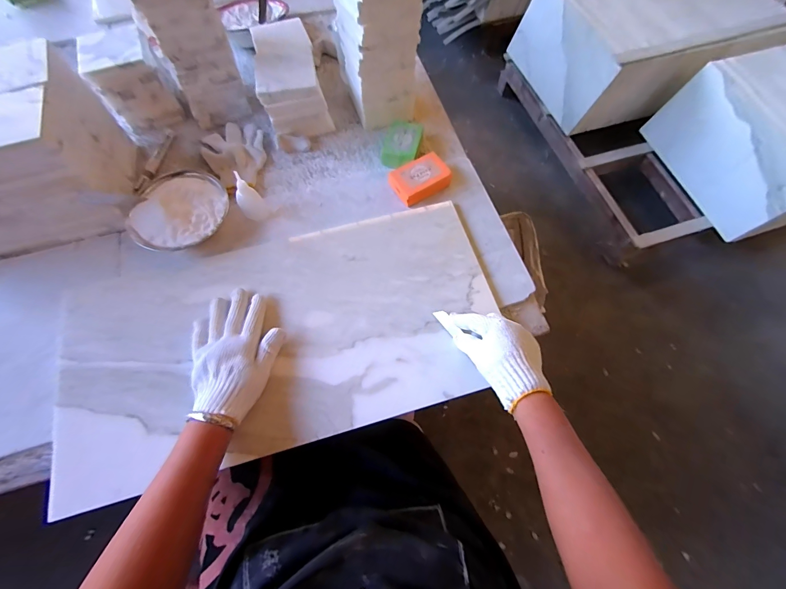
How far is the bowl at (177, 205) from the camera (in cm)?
54.6
